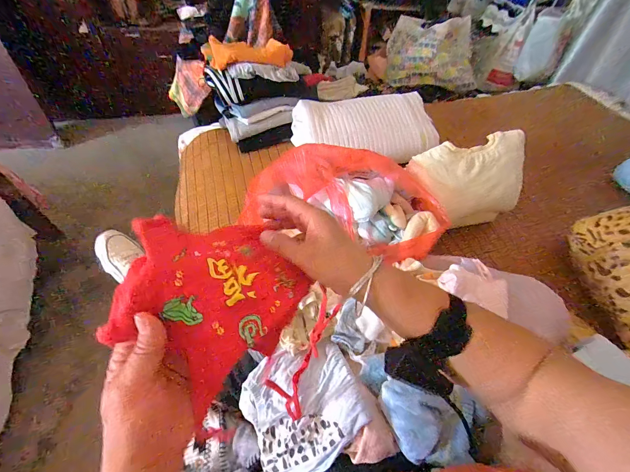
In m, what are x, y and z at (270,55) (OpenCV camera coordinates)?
(-0.132, -0.542, 0.889)

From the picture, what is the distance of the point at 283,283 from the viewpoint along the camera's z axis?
0.30 m

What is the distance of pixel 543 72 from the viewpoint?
5.355ft

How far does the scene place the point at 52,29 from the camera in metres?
1.56

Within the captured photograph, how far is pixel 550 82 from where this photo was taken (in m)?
1.69

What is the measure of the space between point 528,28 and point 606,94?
1.835 feet

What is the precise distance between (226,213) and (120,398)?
66.9 centimetres

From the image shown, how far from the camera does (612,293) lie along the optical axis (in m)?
0.61

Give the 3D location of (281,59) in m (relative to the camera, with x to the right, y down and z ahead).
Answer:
(-0.103, -0.541, 0.910)

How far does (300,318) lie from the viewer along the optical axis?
1.652ft

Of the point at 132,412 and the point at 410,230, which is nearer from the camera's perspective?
the point at 132,412

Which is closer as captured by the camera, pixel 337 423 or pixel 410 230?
pixel 337 423

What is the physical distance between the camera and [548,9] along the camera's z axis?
1.53m

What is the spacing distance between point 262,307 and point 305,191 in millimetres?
389

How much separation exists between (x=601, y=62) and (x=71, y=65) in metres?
2.74

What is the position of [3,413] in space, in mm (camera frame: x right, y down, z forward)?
(-988, 563, 936)

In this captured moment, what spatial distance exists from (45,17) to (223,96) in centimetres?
145.4

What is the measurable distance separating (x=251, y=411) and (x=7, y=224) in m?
1.25

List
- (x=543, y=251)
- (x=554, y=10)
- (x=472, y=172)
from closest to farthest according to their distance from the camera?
(x=472, y=172)
(x=543, y=251)
(x=554, y=10)

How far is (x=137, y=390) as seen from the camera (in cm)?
21.2

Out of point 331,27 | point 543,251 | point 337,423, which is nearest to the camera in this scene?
point 337,423

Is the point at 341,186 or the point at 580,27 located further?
the point at 580,27

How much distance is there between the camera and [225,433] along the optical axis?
19.52 inches
